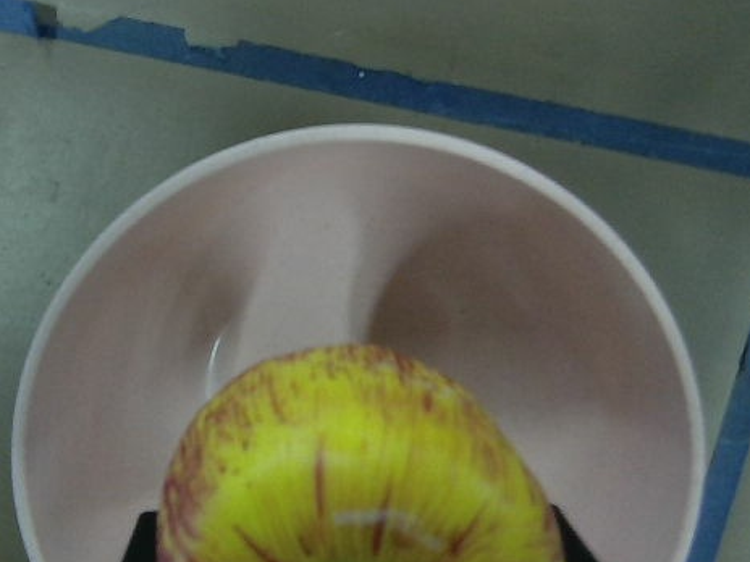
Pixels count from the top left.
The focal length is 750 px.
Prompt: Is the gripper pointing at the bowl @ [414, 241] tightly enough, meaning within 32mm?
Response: No

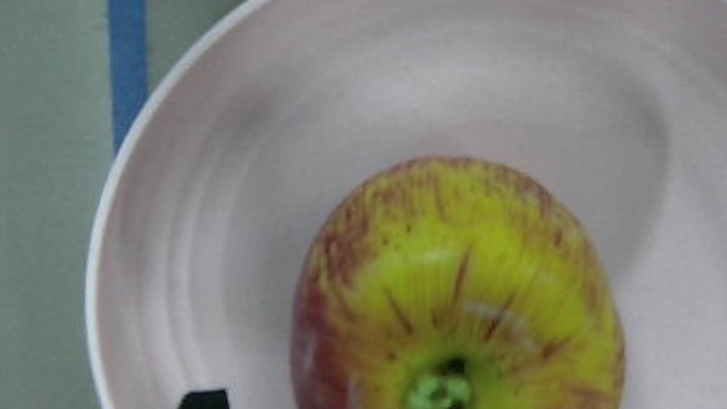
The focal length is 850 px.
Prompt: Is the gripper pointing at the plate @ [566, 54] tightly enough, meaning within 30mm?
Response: No

